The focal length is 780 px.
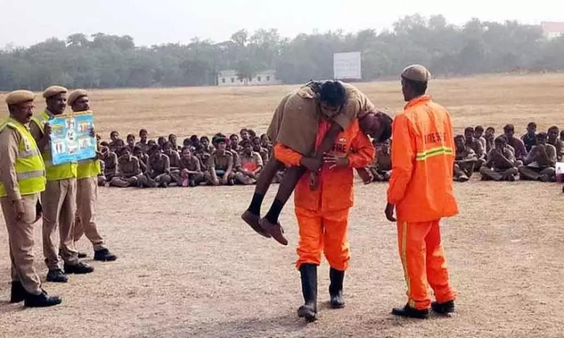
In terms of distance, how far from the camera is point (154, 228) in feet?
34.5

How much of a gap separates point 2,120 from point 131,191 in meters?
7.48

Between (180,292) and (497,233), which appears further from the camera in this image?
(497,233)

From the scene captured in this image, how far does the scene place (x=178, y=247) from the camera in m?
9.25

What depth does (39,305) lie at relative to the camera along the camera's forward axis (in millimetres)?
6902

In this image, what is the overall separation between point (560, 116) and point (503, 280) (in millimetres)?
21314

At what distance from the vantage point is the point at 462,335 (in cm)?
573

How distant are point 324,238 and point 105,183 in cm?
950

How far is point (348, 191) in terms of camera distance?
245 inches

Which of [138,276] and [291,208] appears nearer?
[138,276]

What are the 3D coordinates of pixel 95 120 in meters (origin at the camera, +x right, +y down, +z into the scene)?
(-7.92, -2.07, 33.12)

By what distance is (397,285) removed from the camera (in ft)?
23.8

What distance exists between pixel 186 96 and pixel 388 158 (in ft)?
123

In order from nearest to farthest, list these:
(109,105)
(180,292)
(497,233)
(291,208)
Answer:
(180,292) → (497,233) → (291,208) → (109,105)

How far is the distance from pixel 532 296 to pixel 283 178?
95.3 inches

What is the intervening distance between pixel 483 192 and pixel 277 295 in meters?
6.73

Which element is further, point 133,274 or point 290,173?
point 133,274

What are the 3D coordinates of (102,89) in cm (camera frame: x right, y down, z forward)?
(-1562, -691, 6819)

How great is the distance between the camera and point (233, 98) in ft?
153

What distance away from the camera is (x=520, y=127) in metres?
24.3

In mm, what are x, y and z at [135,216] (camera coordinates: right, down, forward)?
(-2172, 704, 11555)

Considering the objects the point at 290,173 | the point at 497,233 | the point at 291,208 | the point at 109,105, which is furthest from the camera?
the point at 109,105

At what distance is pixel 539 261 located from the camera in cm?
800
